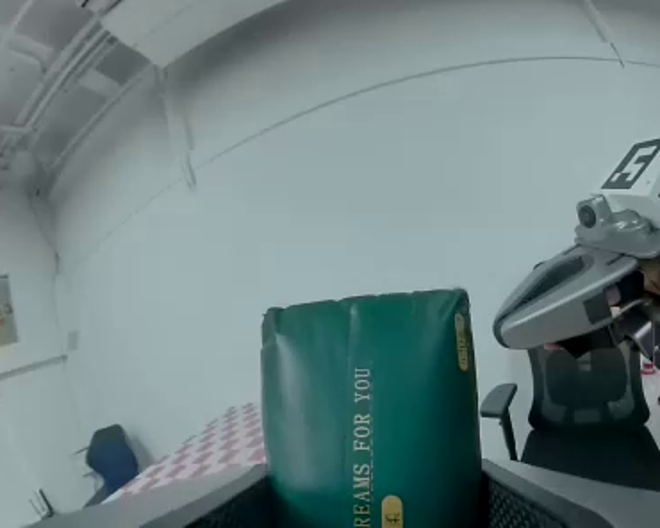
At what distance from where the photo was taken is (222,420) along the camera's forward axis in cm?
122.9

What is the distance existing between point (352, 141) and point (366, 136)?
0.071 meters

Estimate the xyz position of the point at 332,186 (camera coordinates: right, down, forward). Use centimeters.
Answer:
(0.8, -37.0, 130.7)

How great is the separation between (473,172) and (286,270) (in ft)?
3.239

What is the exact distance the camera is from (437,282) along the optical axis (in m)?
1.134

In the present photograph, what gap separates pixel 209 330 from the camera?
58.91 inches

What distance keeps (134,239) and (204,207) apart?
0.653 meters

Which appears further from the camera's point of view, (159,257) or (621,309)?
(159,257)

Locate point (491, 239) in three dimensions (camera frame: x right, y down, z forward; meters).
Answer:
(0.696, -0.133, 1.069)

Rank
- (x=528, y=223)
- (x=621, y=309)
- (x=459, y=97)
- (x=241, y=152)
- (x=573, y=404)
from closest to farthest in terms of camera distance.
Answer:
(x=621, y=309), (x=573, y=404), (x=528, y=223), (x=459, y=97), (x=241, y=152)

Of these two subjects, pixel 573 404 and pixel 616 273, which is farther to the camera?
pixel 573 404

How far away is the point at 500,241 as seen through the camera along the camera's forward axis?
105.6cm

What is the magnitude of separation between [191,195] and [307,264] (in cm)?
85.3

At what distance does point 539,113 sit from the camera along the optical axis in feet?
3.364

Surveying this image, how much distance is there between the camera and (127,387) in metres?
1.760

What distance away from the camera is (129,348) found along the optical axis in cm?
173.5

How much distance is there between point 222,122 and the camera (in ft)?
5.033
